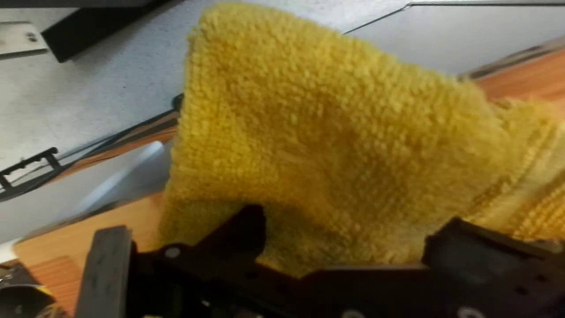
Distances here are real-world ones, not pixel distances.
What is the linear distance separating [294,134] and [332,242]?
0.151 ft

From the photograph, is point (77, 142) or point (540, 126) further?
point (77, 142)

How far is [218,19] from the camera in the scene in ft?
0.349

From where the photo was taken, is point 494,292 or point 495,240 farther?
point 495,240

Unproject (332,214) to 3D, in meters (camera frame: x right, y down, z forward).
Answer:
(0.019, 0.021, 0.125)

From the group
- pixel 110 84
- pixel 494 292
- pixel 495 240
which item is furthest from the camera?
pixel 110 84

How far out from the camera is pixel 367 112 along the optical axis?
0.105 metres

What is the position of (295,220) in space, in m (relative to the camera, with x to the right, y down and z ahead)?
(0.005, 0.025, 0.132)

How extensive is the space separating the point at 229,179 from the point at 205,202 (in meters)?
0.016

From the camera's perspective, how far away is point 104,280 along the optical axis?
0.283ft

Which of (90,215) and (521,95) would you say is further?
(90,215)

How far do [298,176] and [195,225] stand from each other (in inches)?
1.90

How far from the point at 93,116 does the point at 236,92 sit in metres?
0.887

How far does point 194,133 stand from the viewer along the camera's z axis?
0.387 ft

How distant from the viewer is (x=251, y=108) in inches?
4.48

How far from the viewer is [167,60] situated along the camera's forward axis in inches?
29.99

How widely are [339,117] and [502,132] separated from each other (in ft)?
0.175

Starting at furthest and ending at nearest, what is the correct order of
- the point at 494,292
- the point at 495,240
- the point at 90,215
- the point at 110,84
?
the point at 110,84
the point at 90,215
the point at 495,240
the point at 494,292

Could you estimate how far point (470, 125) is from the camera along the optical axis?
0.102 m

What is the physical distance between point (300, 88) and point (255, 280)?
0.061 meters

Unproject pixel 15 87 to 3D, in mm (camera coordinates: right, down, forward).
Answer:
(-698, -189, 850)

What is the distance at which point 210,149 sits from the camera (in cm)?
11.9

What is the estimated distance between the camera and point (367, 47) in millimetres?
106
